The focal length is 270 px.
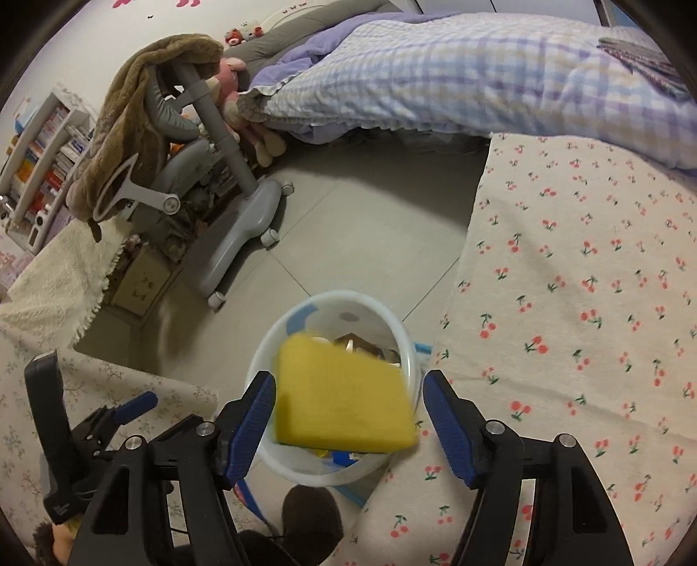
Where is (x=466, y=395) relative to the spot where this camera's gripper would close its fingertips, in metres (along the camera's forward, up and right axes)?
(0.033, -0.023, 0.076)

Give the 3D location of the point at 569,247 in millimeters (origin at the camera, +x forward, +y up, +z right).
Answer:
(158, 47, 175)

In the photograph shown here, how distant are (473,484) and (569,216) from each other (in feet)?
0.755

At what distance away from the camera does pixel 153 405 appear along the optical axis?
214 mm

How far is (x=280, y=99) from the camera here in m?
0.809

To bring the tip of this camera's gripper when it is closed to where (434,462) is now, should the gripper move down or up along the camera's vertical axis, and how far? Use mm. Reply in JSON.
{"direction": "down", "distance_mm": 66}

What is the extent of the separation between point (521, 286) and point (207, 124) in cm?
110.0

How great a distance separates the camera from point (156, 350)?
1.084m

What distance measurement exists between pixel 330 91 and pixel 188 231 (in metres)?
1.152

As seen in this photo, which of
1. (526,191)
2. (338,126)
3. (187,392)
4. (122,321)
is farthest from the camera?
(122,321)

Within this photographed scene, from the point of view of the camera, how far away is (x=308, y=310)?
0.288 m

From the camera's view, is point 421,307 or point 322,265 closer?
point 421,307

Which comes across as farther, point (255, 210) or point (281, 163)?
point (281, 163)

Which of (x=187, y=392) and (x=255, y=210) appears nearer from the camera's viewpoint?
(x=187, y=392)

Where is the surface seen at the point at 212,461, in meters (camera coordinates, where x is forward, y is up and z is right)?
(0.062, -0.046, -0.041)

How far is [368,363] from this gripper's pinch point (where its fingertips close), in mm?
43

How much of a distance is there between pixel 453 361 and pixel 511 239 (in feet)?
0.384

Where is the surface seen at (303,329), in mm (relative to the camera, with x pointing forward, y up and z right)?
(304, -26, -54)

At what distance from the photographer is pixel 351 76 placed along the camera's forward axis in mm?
508

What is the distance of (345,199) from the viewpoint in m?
0.875

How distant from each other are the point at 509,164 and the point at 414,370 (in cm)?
24.9

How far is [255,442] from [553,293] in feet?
0.666

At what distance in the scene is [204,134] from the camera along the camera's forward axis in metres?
0.767

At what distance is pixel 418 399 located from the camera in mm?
182

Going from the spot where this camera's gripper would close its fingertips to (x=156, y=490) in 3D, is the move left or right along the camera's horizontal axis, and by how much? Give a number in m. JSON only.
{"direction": "left", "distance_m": 0.062}

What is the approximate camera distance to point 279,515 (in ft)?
1.523

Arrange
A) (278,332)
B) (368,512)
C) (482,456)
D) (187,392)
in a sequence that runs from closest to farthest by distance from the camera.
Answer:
(482,456) → (368,512) → (278,332) → (187,392)
